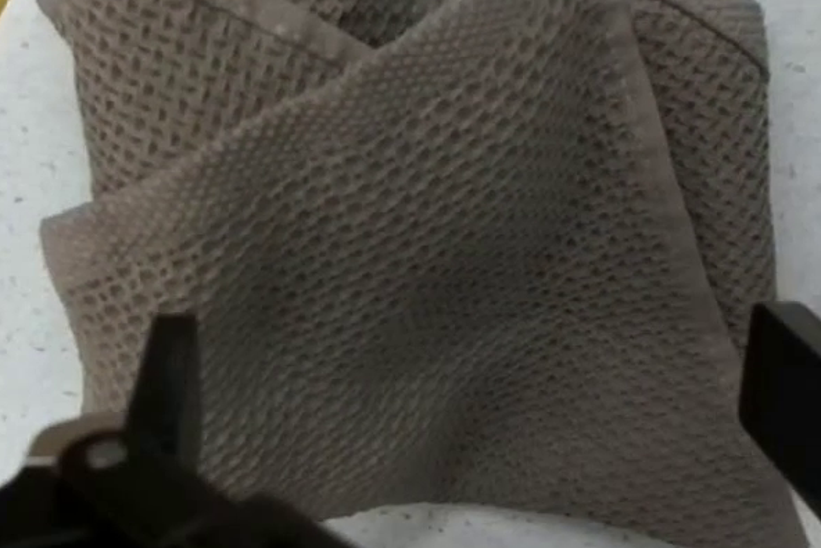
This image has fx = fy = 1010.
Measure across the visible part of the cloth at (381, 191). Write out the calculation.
Physical size ~ 18.2 cm
Opposite edges: (90, 157), (770, 237)
Apparent size = sqrt((770 - 90)**2 + (237 - 157)**2) = 685 px
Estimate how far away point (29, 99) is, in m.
0.295
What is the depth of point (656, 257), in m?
0.276
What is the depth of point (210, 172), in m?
0.229
